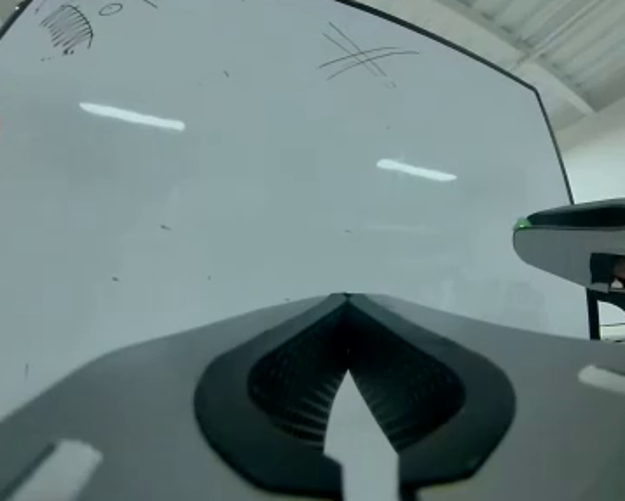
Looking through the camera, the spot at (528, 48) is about 48 inches away.
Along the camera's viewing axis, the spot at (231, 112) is 12 inches out.
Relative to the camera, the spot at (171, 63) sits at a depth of 11 inches.
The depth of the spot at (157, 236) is 10 inches.
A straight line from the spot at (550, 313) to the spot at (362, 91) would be 21 inches long.
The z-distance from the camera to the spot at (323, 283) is 12 inches.
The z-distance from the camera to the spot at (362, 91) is 14 inches.
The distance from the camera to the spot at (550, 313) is 15 inches.
